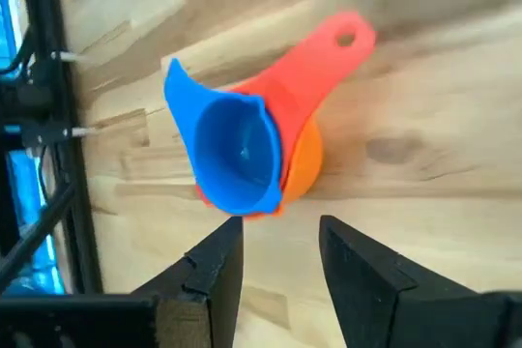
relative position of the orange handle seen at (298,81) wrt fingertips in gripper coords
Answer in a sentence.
The fingertips need to go 1.3 cm to the right, 4.4 cm up and 8.2 cm forward.

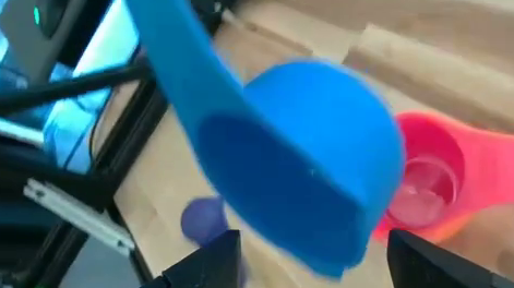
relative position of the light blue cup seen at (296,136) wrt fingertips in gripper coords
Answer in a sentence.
The fingertips need to go 0.7 cm to the left, 3.2 cm up and 0.4 cm forward.

